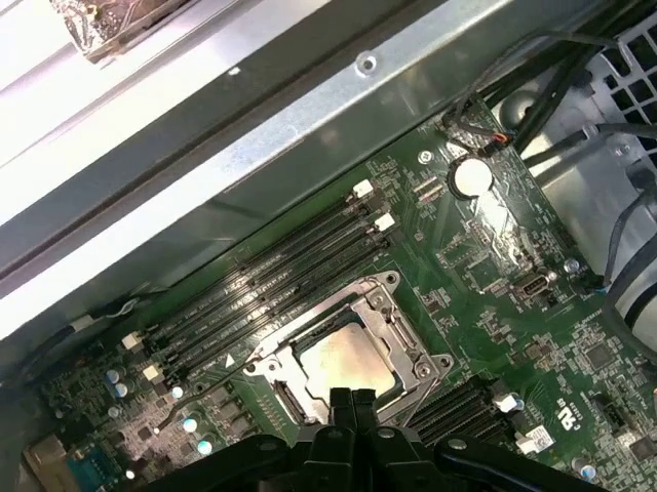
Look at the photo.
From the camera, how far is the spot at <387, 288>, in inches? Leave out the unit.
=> 8.9
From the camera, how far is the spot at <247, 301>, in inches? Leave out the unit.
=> 9.0
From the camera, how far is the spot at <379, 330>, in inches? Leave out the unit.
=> 8.7
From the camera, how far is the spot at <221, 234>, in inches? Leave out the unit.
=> 7.3
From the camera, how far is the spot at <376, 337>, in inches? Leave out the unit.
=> 8.7
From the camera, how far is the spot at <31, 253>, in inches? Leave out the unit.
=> 3.2
